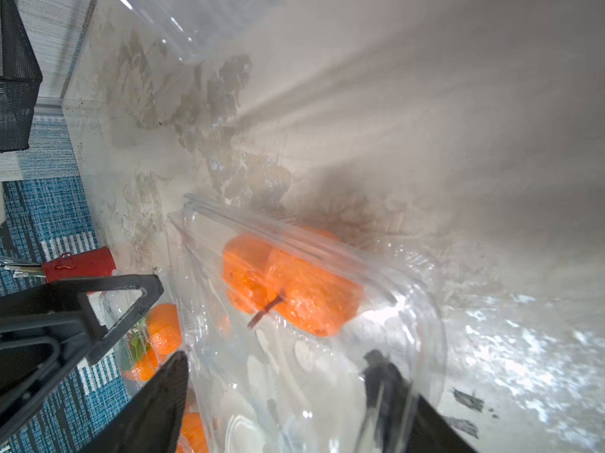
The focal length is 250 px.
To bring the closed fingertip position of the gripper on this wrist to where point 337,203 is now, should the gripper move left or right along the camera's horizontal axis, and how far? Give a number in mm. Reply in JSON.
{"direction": "right", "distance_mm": 31}

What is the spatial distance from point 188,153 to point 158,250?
0.18 m

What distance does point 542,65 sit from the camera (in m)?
0.10

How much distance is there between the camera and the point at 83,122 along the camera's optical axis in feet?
1.52

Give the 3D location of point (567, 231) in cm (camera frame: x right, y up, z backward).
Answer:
(10.3, -0.2, -11.0)

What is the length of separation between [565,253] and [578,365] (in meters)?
0.04

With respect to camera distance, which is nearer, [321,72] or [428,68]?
[428,68]

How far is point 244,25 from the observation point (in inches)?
7.06

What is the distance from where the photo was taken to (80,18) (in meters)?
0.35

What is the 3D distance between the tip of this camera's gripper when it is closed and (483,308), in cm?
10.3

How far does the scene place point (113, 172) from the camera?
414mm

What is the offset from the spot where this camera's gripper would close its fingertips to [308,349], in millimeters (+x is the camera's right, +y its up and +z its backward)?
(13, -42, -110)

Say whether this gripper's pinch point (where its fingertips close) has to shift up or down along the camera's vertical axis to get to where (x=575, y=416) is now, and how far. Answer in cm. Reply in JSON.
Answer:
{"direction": "down", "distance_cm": 2.6}

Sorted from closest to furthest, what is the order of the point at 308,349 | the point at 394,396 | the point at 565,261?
the point at 394,396 < the point at 565,261 < the point at 308,349

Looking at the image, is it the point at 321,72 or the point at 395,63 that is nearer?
the point at 395,63

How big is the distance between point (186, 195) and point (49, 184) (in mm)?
591

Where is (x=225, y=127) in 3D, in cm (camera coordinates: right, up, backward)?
(-6.8, 8.1, -21.5)

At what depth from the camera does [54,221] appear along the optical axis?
58.2cm

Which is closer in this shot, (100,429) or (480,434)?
(480,434)

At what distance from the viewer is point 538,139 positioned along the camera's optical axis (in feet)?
0.36

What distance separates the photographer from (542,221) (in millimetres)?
113

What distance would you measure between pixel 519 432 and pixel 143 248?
457 mm

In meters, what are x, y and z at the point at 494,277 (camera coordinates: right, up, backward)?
(0.088, -0.022, -0.127)

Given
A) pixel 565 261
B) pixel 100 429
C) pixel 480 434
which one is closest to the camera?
pixel 565 261

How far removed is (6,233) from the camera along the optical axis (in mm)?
516

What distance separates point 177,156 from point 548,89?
28.8 cm

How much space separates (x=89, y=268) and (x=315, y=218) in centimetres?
57.1
